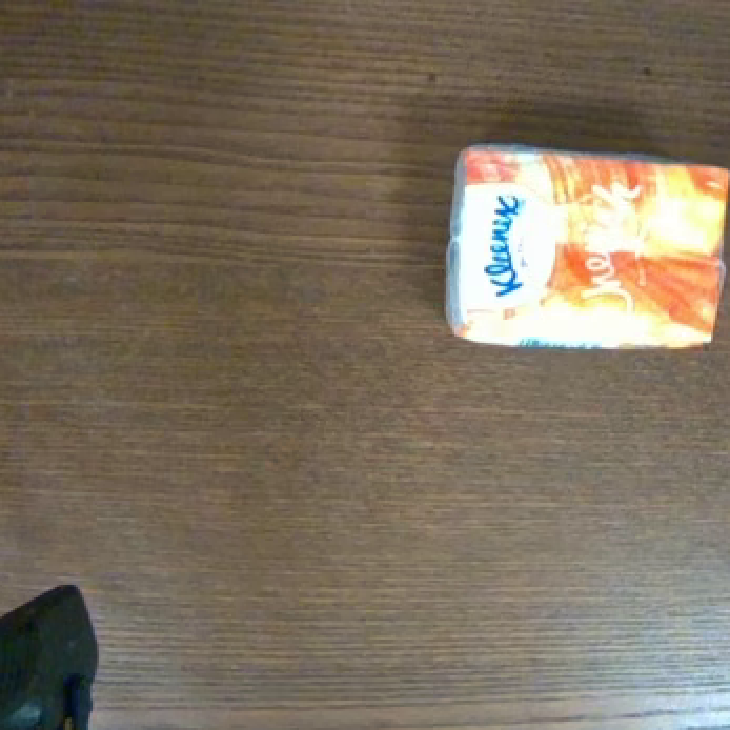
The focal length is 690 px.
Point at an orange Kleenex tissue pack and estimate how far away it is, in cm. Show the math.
Position in the image: (585, 251)
Opposite edges: (451, 240), (720, 261)
Span in pixels = √((720 - 451)² + (261 - 240)²) = 270 px
Actual span ≈ 7.6 cm
Distance = focal length × actual span / span in pixels = 690 × 7.6 / 270 = 19.4 cm
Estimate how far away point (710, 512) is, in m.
0.22
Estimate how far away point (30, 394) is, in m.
0.21
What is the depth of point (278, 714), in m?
0.22
